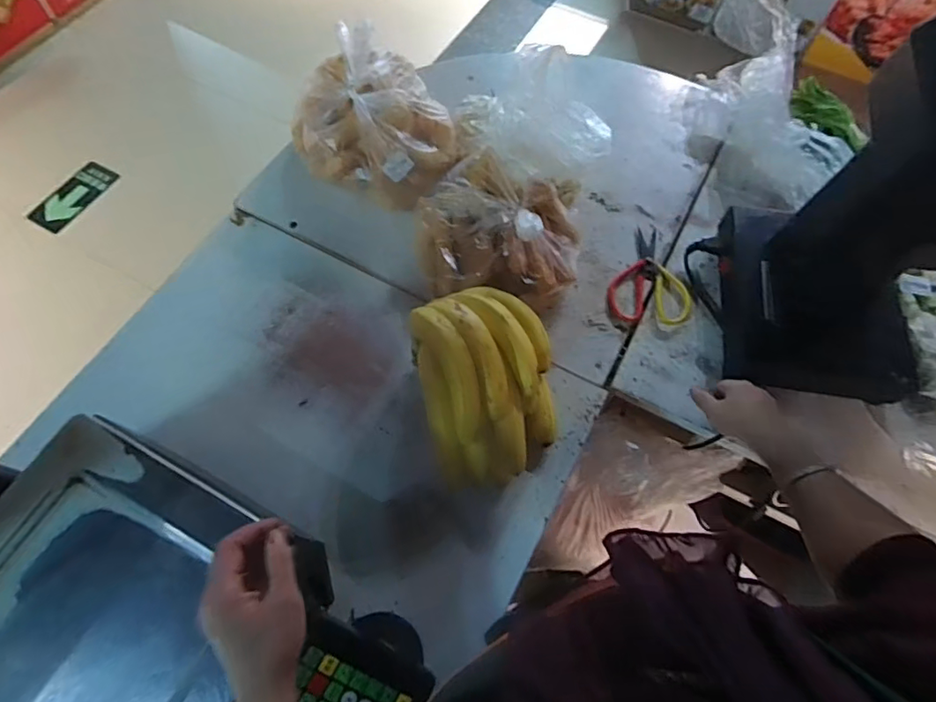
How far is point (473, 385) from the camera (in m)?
0.621
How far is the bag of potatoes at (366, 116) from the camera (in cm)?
84.3
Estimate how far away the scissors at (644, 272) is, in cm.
82.7
